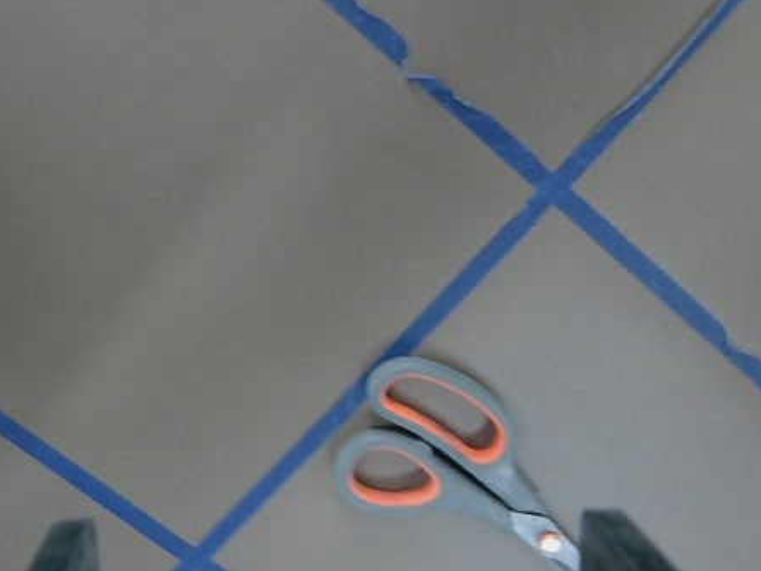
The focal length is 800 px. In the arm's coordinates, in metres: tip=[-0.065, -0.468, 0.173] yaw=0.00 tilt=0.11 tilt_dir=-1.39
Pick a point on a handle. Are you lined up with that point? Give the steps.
Handle: pixel (391, 472)
Where the gripper would land: (296, 291)
Error right in the picture: about 0.043 m
Error up in the picture: about -0.089 m
Picture right, in the arm's axes = (cos(yaw), sin(yaw)) = (cos(0.00), sin(0.00)) = (1.000, 0.000)
Picture up, in the arm's axes = (-sin(yaw), cos(yaw)) = (0.000, 1.000)
Move = error right * picture right + error up * picture up = 0.043 * (1.000, 0.000) + (-0.089) * (0.000, 1.000) = (0.043, -0.089) m
Target = tip + move = (-0.065, -0.468) + (0.043, -0.089) = (-0.022, -0.557) m
Distance to move = sqrt(0.043^2 + (-0.089)^2) = 0.099 m
Lined up (within 0.02 m)? 0.099 >= 0.02, so no
